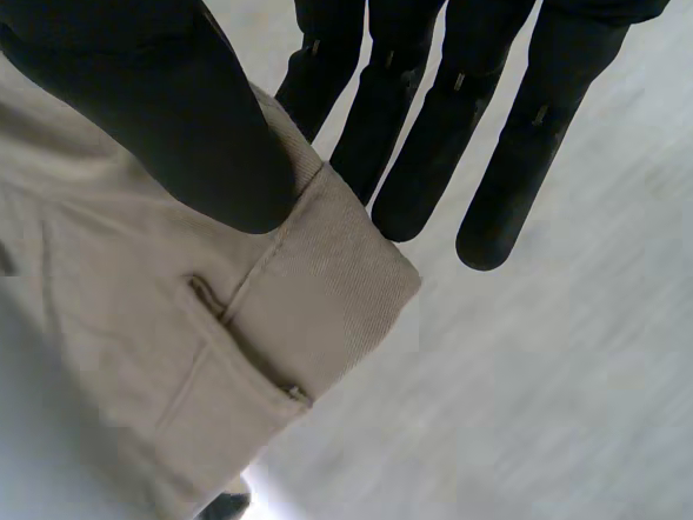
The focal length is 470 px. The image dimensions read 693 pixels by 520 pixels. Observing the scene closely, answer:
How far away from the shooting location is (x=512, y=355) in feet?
1.576

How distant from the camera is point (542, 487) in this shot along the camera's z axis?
0.453 m

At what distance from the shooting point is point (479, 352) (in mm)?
487

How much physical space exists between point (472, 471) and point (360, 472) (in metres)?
0.114

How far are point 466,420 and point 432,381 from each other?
0.051m

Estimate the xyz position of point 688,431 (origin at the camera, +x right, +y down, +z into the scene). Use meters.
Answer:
(0.320, 0.160, 0.436)

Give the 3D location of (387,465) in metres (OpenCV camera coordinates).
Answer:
(0.043, 0.214, 0.485)

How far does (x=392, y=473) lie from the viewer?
482 mm

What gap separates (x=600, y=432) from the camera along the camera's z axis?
17.75 inches

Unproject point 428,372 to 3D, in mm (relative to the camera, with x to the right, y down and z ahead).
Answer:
(87, 119, 494)

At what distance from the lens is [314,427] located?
0.504 m

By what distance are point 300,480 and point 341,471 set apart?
0.046 meters

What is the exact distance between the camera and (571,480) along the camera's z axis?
17.67 inches

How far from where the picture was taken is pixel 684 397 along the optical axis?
1.449ft

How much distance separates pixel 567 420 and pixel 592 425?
2.2cm

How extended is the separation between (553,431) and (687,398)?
126 millimetres

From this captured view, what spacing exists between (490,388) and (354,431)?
0.487 feet

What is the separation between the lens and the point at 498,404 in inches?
18.68
